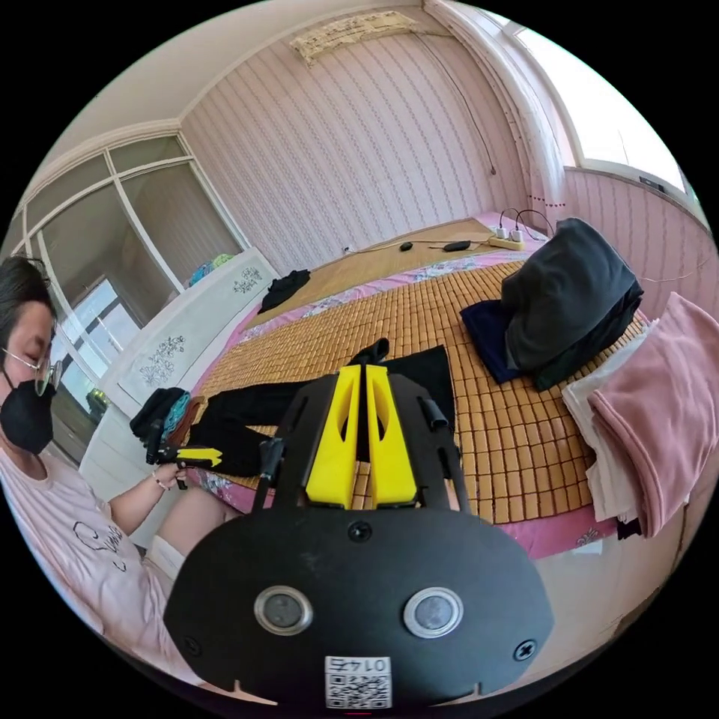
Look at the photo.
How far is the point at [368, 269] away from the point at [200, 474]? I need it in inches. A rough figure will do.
approx 51 inches

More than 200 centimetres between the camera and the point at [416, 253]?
No

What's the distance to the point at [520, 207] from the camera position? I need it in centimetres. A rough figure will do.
The point at [520, 207] sits about 114 centimetres away.

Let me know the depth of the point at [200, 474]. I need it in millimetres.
Looks like 575 millimetres.

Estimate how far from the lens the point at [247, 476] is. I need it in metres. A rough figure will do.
0.47 metres or so.

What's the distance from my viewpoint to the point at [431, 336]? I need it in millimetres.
Roughly 563 millimetres.

